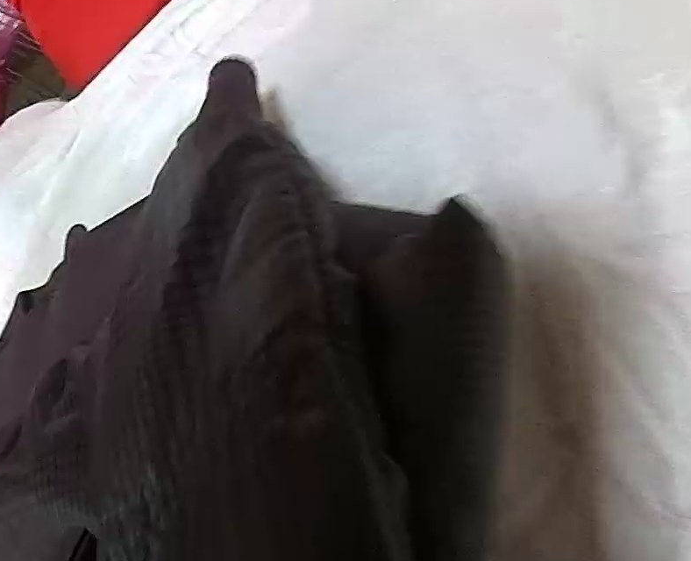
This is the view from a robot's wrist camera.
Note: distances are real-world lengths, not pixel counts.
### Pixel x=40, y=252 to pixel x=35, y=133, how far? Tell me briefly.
Around 0.175 meters, point to point.

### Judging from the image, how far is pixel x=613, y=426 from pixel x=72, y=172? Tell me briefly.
About 0.436 meters, straight-line.

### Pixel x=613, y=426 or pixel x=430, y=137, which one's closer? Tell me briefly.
Pixel x=613, y=426, it seems.

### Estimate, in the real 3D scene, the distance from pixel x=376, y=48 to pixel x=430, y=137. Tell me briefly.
Around 0.062 meters.

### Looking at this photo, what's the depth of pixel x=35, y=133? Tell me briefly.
0.490 meters from the camera.

